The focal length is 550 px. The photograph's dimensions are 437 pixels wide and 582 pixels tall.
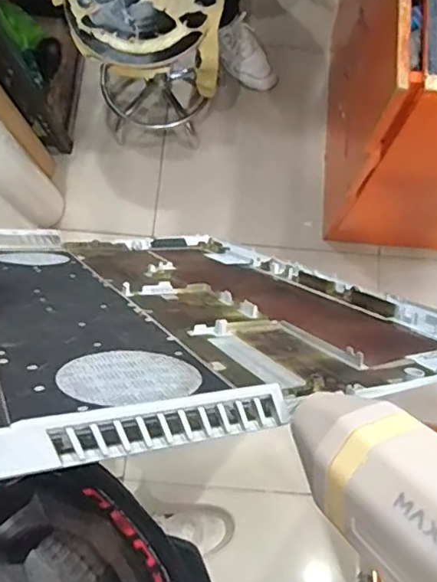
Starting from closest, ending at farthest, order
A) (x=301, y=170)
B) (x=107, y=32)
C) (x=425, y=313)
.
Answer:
(x=425, y=313), (x=107, y=32), (x=301, y=170)

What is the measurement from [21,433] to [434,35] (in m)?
0.785

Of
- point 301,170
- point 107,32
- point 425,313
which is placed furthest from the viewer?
point 301,170

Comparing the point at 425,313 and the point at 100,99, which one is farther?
the point at 100,99

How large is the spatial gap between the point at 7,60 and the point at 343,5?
37.76 inches

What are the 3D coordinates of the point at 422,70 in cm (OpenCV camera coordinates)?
(28.3, -30.8, 74.4)

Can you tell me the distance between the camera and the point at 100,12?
1.103 metres

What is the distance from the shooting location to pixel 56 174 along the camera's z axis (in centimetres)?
154.7

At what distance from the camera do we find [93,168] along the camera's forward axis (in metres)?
1.556

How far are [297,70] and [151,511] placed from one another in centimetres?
123.0

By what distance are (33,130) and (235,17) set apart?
61.9cm

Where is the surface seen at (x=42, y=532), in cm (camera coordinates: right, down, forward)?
(-9.9, 13.5, 32.6)

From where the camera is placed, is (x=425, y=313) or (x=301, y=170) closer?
(x=425, y=313)

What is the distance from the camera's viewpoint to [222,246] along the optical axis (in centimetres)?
51.7

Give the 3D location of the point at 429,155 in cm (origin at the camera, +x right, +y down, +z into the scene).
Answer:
(37.8, -24.6, 96.8)

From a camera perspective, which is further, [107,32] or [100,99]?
[100,99]

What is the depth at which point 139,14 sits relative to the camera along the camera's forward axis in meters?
1.110

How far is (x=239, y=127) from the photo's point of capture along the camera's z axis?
1578 mm

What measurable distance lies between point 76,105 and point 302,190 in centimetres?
68.1

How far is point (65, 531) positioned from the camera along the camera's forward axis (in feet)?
1.117

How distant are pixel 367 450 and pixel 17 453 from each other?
0.089 m

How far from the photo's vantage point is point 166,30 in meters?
1.112

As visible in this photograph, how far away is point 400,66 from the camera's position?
2.386ft
